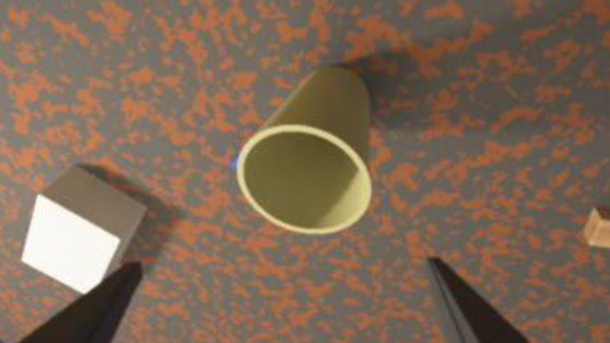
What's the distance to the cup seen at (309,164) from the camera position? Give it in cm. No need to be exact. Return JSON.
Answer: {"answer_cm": 25}
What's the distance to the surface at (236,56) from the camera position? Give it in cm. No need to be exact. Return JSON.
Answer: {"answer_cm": 27}
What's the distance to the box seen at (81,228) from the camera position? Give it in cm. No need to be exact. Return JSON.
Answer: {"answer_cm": 36}
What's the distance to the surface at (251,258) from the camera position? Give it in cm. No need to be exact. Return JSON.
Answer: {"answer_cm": 40}
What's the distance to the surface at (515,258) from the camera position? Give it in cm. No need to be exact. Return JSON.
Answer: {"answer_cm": 32}
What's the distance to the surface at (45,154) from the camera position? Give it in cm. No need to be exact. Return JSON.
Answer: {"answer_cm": 37}
